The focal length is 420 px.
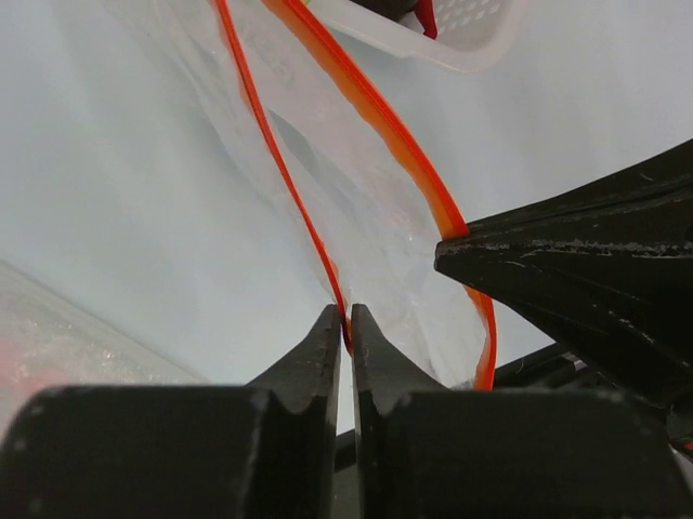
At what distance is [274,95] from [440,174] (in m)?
0.15

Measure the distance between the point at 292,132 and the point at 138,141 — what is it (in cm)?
11.6

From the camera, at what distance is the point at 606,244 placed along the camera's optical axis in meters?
0.12

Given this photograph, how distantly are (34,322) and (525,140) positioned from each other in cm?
43.6

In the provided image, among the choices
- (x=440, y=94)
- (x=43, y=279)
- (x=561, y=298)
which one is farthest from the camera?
(x=440, y=94)

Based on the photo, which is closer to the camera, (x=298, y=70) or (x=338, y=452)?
(x=298, y=70)

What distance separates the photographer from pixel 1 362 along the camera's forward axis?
31.9 centimetres

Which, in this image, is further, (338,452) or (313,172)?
(338,452)

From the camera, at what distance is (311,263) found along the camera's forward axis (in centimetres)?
36.1

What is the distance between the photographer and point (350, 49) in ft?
1.11

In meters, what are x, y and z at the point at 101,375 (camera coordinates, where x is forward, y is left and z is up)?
(0.337, 0.200, -0.091)

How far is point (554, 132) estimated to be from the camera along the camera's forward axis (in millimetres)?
389

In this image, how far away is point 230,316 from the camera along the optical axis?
353 mm

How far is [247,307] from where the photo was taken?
0.35m

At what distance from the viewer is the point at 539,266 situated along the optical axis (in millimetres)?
130

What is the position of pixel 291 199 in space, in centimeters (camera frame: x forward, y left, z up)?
(34.8, 4.8, 5.2)
